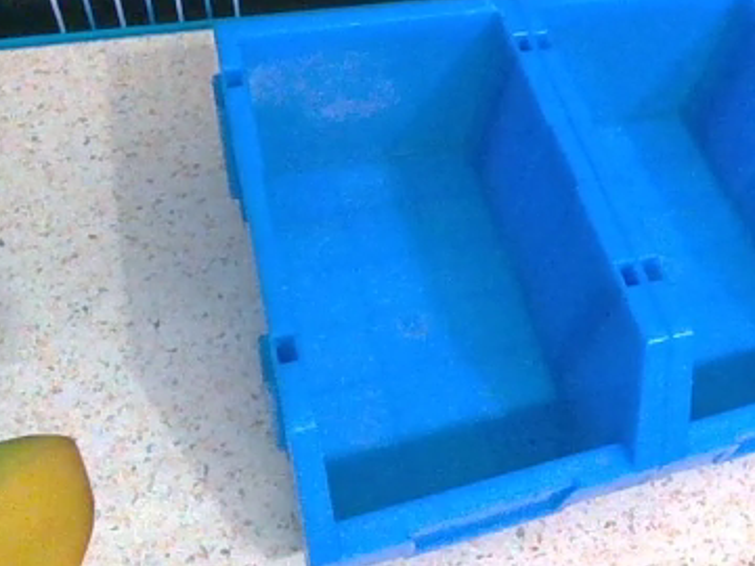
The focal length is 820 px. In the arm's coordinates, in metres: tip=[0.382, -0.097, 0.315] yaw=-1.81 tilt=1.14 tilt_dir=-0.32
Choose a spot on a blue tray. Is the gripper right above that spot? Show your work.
Blue tray: at (418, 290)
Going straight down, the gripper lands: below the image
Error right in the image ≈ 0.013 m
Error up in the image ≈ 0.196 m
Image right, in the arm's axes = (cos(yaw), sin(yaw)) = (cos(-1.81), sin(-1.81)) = (-0.237, -0.972)
Image up, in the arm's axes = (-sin(yaw), cos(yaw)) = (0.972, -0.237)
Move = error right × image right + error up × image up = 0.013 × (-0.237, -0.972) + 0.196 × (0.972, -0.237) = (0.187, -0.059) m
New position = tip + move = (0.382, -0.097) + (0.187, -0.059) = (0.569, -0.156) m
Distance to move = √(0.187² + (-0.059)²) = 0.196 m
Lined up (within 0.02 m)? 0.196 ≥ 0.02, so no
